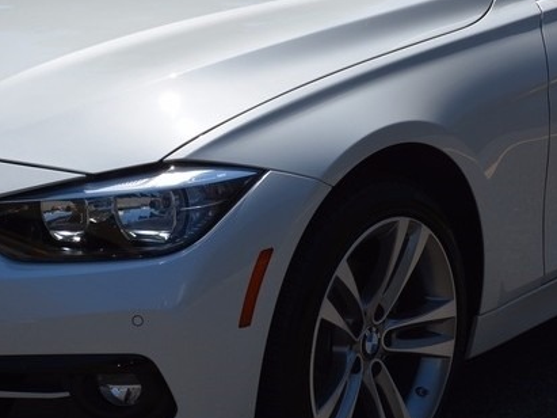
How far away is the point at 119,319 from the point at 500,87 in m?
1.30

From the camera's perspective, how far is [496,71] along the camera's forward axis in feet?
13.3

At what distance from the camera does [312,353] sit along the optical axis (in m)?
3.57

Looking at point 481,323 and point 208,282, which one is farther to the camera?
point 481,323

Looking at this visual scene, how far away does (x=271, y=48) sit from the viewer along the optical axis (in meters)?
3.69

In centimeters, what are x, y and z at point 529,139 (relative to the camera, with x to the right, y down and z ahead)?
(64, -18, 412)

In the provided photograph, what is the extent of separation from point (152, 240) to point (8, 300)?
311 millimetres

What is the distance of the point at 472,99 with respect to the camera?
155 inches

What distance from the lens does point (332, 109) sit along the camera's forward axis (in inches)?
141

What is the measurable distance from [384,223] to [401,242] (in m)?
0.10

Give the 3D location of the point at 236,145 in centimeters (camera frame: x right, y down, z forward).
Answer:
(-9, -13, 337)

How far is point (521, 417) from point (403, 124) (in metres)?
1.16

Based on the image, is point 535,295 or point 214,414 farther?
point 535,295

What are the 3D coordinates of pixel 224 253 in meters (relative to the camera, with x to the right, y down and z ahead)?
(-0.11, 0.09, 3.29)

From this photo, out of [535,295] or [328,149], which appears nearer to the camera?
[328,149]

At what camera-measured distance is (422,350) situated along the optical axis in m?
3.97

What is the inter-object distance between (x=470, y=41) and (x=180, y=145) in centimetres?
102

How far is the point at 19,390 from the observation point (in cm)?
333

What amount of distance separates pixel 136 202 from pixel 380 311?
0.80 metres

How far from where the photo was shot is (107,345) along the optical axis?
3263 mm

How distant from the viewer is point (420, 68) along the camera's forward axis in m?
3.87
